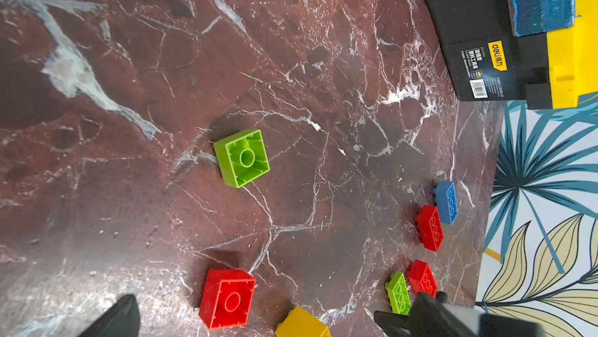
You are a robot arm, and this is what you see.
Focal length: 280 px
### For alignment with the yellow brick @ (301, 332), what lateral step should the arm take in centimeters?
2.3 to the right

### Robot, how far up or down in your own frame do you need to shift to line up with the yellow brick @ (301, 332) in centimeters?
15.8 down

### Give me the range from the camera to the yellow brick @ (301, 332). Use centimeters. Leave out the unit.
24.4

### Find the distance between the square lime-green brick @ (241, 153) and the camera. Use centimeters. Leave out the unit.
20.1

